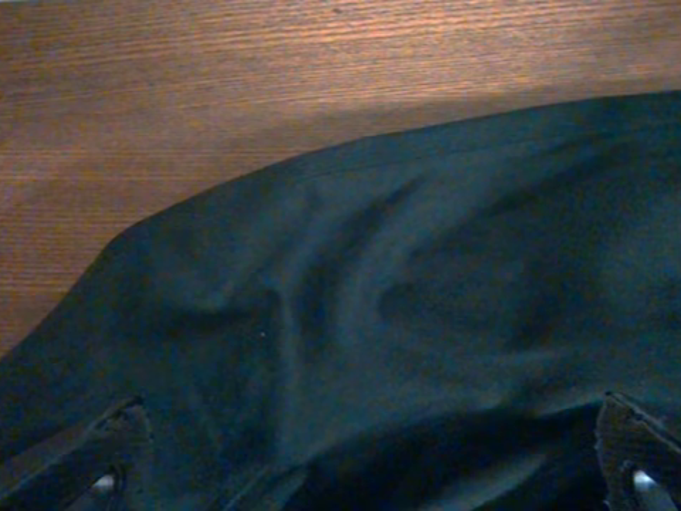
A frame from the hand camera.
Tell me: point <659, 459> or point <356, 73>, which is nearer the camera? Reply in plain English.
It's point <659, 459>.
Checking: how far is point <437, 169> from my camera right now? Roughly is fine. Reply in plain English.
Estimated at 216 millimetres.
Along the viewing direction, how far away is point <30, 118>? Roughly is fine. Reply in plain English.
Around 240 millimetres.
